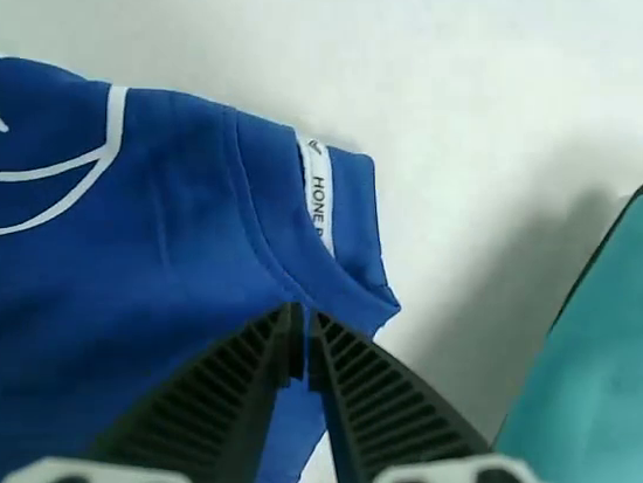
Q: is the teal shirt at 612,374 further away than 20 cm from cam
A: no
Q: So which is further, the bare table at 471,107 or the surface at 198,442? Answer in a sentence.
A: Of the bare table at 471,107 and the surface at 198,442, the one farther from the camera is the bare table at 471,107.
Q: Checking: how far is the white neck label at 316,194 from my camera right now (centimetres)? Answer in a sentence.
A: The distance from the camera to the white neck label at 316,194 is 16.6 cm.
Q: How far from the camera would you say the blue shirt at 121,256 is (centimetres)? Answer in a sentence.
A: The z-distance from the camera to the blue shirt at 121,256 is 16.9 cm.
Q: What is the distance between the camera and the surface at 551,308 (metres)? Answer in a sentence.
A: The z-distance from the camera to the surface at 551,308 is 0.189 m.
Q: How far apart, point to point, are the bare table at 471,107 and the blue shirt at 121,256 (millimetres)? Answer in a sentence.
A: A string stretched from the bare table at 471,107 to the blue shirt at 121,256 would measure 125 mm.
